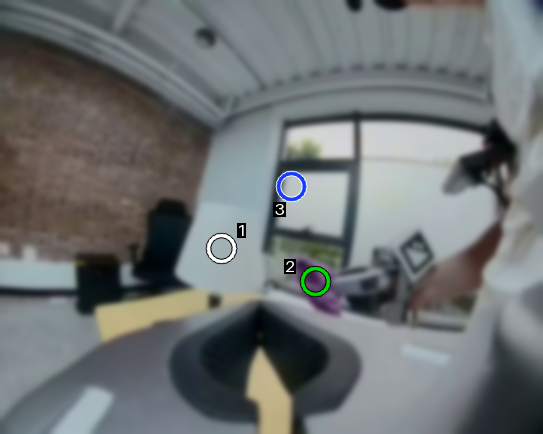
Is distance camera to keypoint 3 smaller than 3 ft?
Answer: no
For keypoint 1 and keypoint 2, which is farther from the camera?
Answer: keypoint 1
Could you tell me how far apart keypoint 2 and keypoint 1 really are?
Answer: 0.6 ft
